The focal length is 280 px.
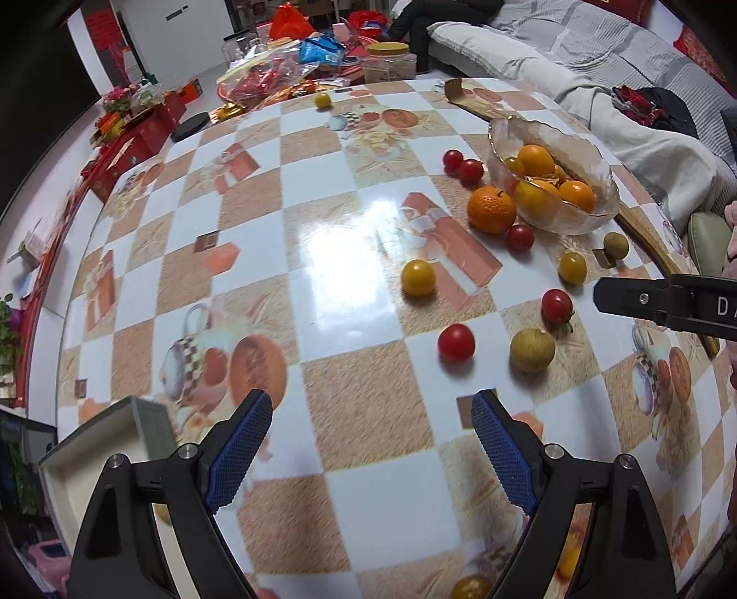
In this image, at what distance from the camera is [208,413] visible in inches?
6.14

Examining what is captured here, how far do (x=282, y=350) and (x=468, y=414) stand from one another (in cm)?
11.7

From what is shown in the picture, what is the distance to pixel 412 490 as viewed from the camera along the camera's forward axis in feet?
0.43

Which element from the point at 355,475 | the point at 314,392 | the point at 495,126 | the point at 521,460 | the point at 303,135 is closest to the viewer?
the point at 521,460

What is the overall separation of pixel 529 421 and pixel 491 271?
102 mm

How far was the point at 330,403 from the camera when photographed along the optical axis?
0.15 meters

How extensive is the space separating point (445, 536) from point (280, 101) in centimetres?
71.6

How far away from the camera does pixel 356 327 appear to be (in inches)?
6.81

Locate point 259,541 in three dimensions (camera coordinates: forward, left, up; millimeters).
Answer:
(122, 68, -137)

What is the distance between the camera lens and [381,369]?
0.530ft

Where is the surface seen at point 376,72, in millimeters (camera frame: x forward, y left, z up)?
(524, -12, 613)

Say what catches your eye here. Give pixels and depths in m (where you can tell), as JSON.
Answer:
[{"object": "mandarin", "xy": [490, 208], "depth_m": 0.173}, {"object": "white box", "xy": [92, 460]}, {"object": "sofa", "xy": [599, 60]}]

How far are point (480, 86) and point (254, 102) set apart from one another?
54.7 centimetres

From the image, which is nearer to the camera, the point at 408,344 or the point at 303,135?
the point at 408,344

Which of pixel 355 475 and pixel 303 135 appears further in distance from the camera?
pixel 303 135

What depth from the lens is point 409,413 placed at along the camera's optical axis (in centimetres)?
15.1

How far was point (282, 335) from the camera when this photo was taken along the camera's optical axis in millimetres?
174

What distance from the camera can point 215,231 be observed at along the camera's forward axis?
21.8cm
